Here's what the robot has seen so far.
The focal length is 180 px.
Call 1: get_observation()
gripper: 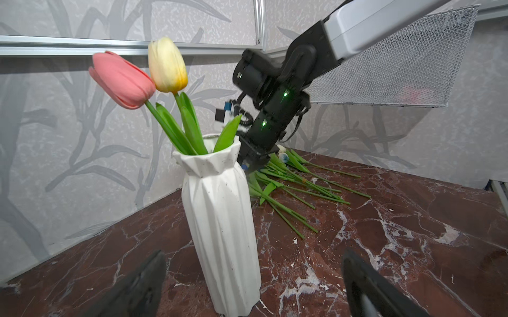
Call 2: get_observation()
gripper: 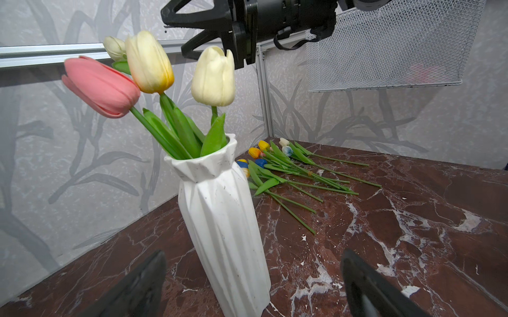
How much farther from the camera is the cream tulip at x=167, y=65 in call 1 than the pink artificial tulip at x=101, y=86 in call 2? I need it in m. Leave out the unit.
0.032
